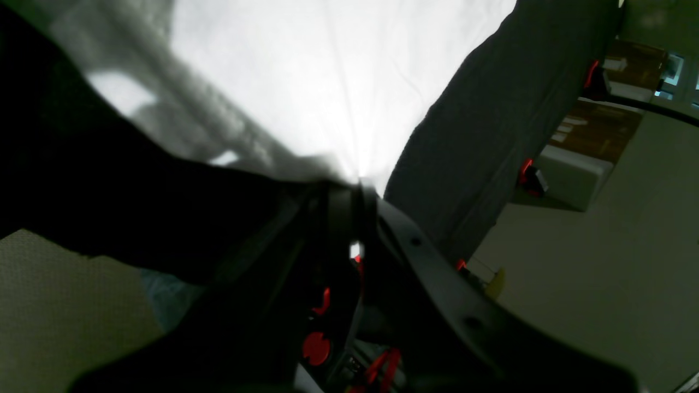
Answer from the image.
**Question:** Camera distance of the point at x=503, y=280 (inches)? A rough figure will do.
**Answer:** ~65 in

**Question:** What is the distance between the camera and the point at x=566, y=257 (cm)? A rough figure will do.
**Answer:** ~159 cm

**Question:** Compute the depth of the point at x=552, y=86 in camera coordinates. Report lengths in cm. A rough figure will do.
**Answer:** ~45 cm

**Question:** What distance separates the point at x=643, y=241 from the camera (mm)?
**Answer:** ~1473 mm

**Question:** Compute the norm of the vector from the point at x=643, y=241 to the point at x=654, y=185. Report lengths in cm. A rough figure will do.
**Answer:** ~33 cm

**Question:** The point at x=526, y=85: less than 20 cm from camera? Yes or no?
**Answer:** no

